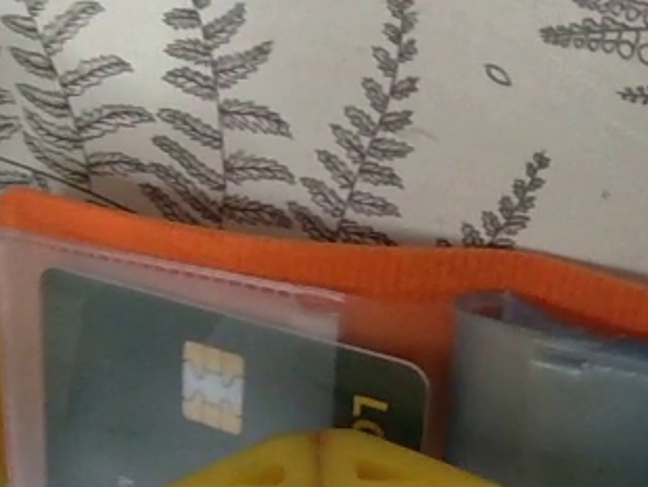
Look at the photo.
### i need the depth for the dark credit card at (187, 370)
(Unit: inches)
4.2

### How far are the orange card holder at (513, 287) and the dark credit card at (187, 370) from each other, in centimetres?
4.3

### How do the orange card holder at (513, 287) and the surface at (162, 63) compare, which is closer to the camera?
orange card holder at (513, 287)

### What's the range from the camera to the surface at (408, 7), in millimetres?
92

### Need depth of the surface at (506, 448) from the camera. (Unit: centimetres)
9.0

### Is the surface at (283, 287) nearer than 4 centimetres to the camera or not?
No

